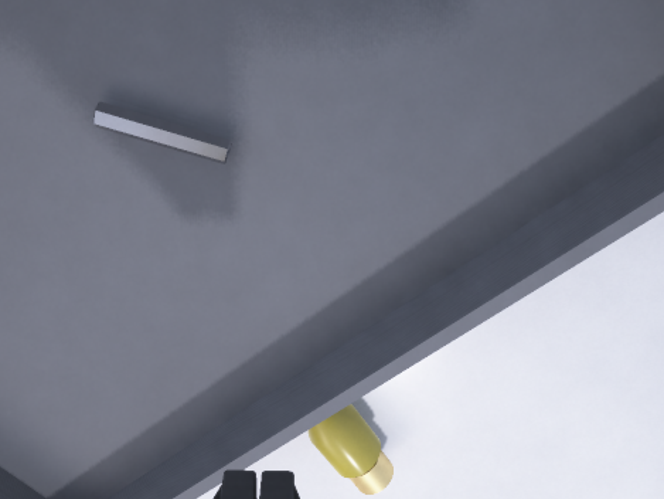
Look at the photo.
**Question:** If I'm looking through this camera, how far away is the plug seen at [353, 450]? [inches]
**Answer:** Approximately 6.9 in.

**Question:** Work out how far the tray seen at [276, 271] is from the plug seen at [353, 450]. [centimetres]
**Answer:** Approximately 6.2 cm.

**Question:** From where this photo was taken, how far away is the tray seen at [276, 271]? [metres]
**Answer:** Approximately 0.163 m.

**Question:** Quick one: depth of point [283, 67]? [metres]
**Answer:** Approximately 0.140 m.

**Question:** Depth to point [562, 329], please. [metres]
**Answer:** Approximately 0.181 m.

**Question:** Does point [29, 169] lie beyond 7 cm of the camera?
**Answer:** Yes.

